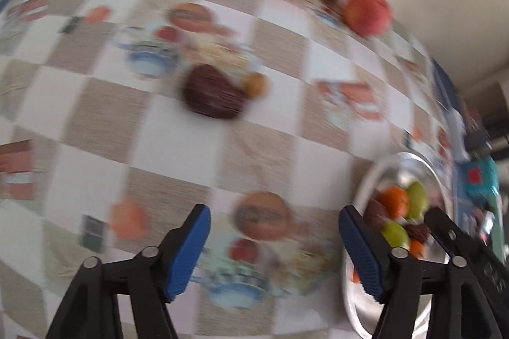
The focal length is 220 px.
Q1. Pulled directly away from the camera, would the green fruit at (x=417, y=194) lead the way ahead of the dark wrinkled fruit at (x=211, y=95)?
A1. yes

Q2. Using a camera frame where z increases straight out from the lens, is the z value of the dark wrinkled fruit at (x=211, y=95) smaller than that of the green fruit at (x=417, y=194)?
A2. yes

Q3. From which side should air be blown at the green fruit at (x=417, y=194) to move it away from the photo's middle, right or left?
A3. left

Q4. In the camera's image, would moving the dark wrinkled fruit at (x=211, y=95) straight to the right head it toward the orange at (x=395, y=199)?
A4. yes

